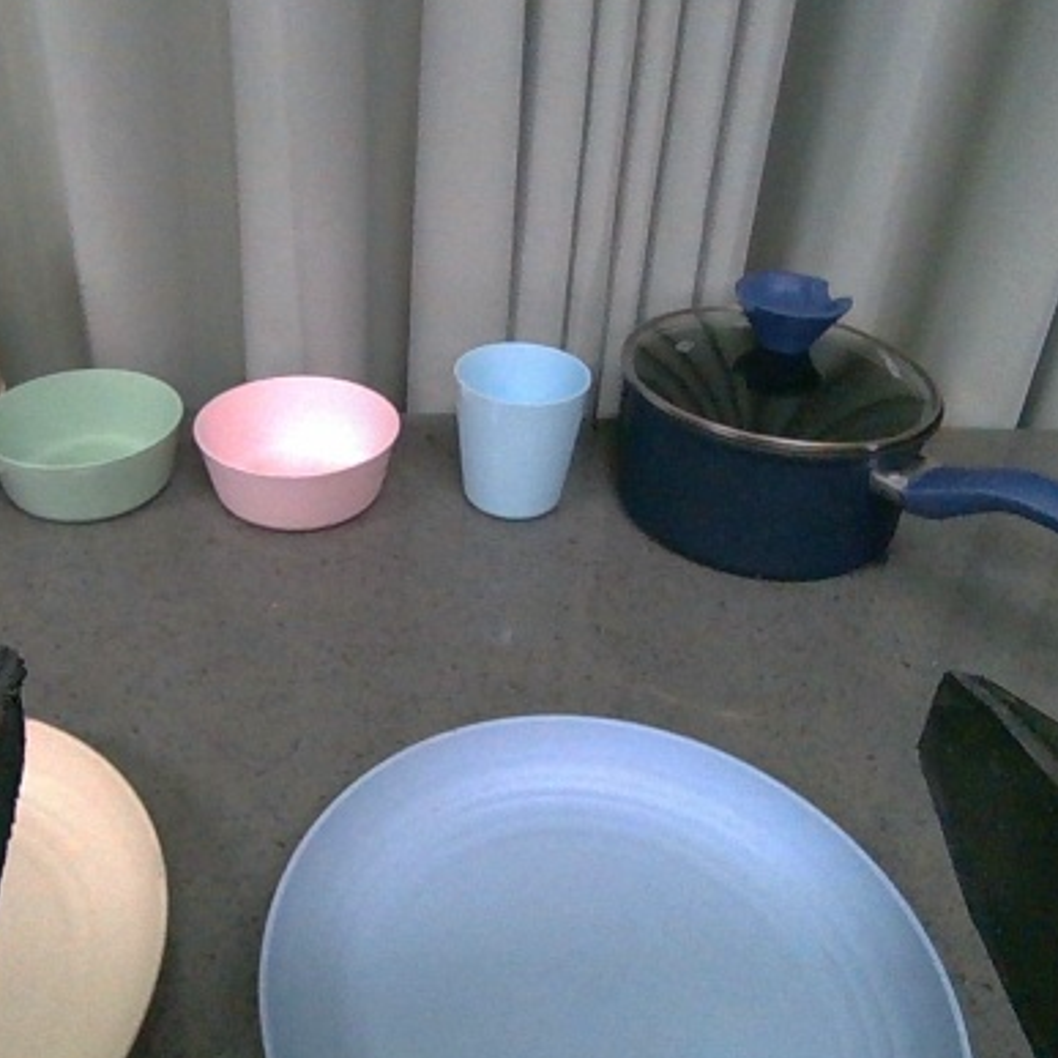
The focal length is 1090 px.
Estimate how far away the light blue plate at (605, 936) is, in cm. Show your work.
True size ≈ 22.0 cm
Edges: (272, 909), (911, 909)
Size in the image = 911 - 272 = 639 px
Depth = focal length * true size / size in the image = 1090 * 22.0 / 639 = 37.5 cm
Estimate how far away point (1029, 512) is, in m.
0.480
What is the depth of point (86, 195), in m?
0.656
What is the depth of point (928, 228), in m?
0.679
